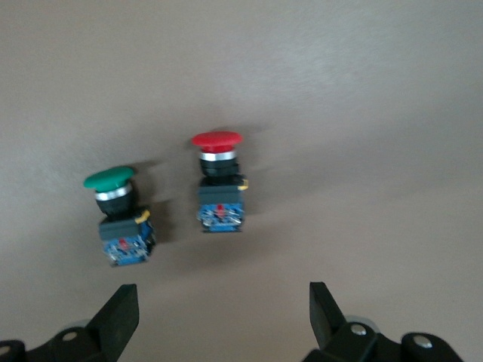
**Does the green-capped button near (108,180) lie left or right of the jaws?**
Left.

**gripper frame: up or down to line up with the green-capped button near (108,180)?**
Up.

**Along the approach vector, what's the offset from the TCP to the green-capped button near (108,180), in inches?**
Approximately 2.7 inches.

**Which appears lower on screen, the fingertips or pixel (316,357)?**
Pixel (316,357).

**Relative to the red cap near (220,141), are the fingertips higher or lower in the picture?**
Lower.

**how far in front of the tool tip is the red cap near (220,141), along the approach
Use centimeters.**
Approximately 6.2 centimeters.

